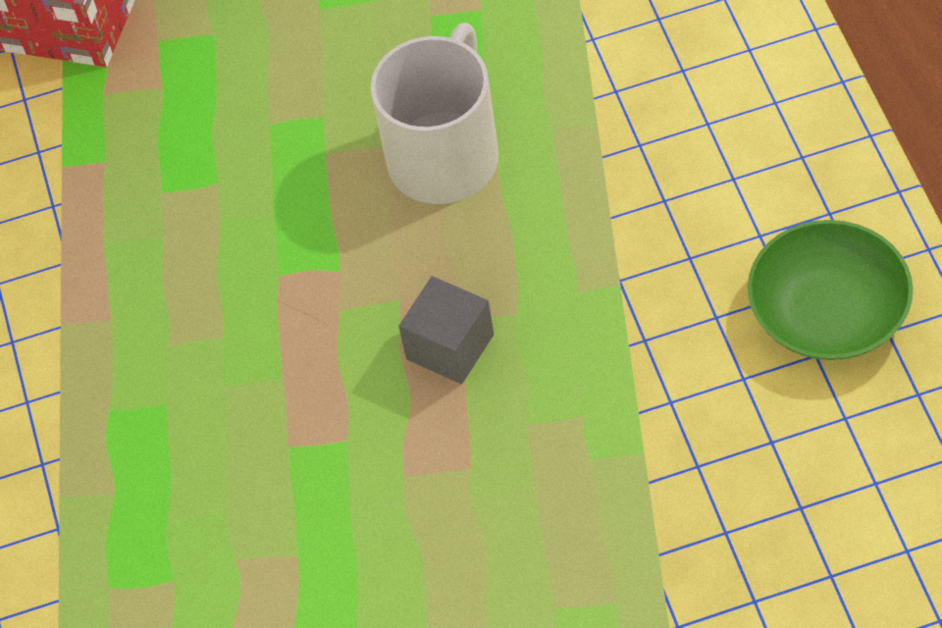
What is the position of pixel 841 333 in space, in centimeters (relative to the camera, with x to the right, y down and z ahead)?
(25.2, 1.3, 162.0)

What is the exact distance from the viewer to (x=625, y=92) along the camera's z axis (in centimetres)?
175.0

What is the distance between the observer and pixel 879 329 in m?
1.613

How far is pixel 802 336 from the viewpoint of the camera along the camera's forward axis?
5.319 feet

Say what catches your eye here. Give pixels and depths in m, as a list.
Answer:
- bowl (830, 289): 1.639 m

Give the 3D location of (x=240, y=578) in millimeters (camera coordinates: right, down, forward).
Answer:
(-151, 174, 1569)

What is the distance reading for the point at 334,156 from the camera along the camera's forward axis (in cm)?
174.3

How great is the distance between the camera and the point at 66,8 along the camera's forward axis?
5.753ft

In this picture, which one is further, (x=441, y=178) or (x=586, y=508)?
(x=441, y=178)

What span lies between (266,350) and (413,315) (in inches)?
4.62

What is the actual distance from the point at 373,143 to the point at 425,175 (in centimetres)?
7.9

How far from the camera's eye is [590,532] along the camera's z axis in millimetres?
1563

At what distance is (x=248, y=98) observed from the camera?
1.779m

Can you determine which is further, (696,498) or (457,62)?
(457,62)

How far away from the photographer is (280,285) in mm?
1688

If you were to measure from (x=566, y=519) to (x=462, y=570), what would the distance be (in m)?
0.077

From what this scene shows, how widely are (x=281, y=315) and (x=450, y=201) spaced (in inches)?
5.85
